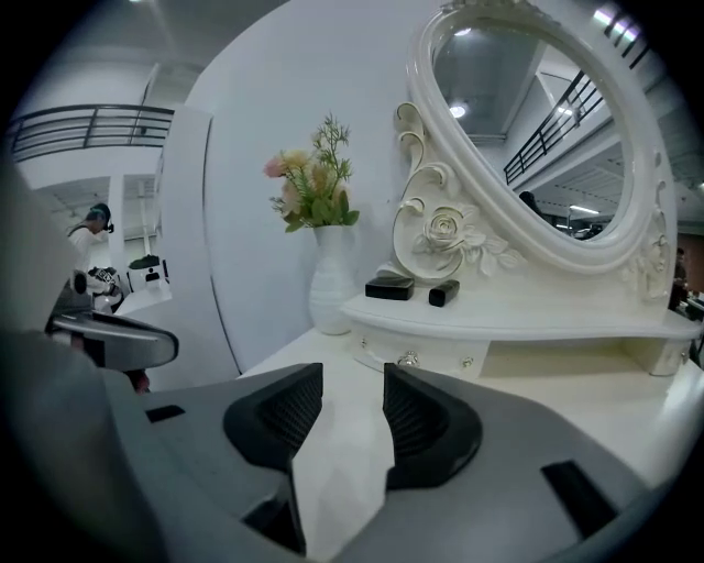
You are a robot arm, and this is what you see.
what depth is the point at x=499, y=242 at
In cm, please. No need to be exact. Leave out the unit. 20
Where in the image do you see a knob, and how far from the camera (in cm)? x=408, y=361, 18 centimeters
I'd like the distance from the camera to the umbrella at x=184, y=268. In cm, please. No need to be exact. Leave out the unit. Not in the image.
